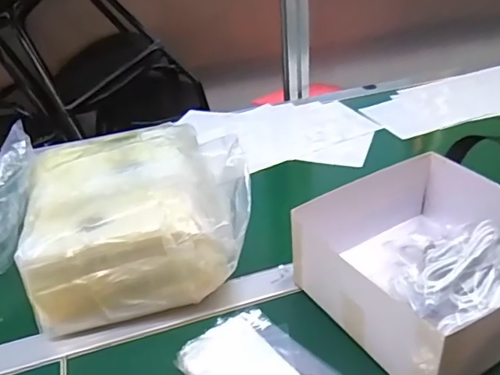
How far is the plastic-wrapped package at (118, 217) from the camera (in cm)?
57.7
